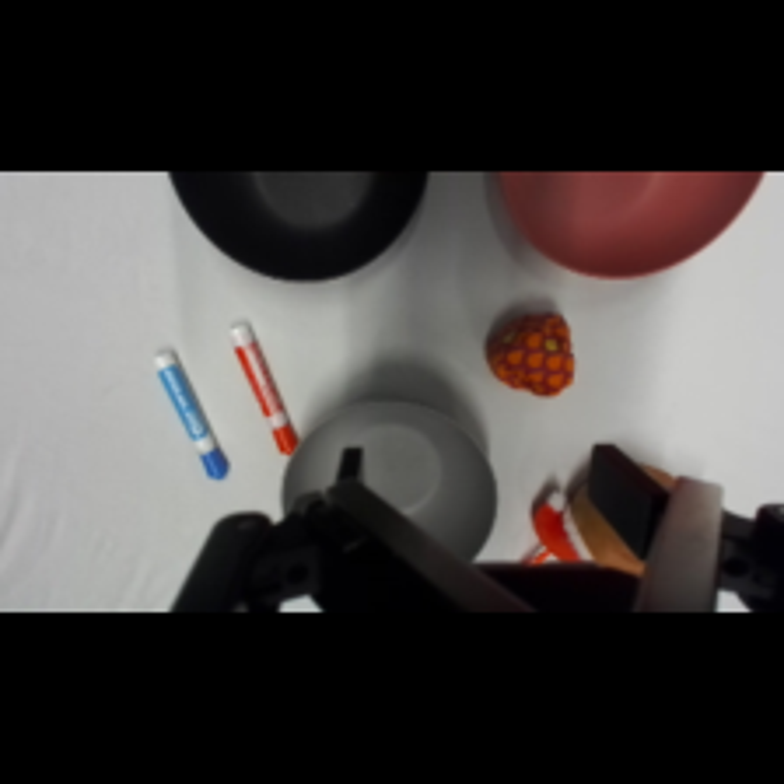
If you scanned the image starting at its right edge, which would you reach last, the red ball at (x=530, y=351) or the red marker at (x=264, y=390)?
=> The red marker
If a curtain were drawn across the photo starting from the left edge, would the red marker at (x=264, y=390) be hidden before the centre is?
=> Yes
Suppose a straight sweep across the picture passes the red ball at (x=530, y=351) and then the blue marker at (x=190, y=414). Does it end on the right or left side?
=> Left
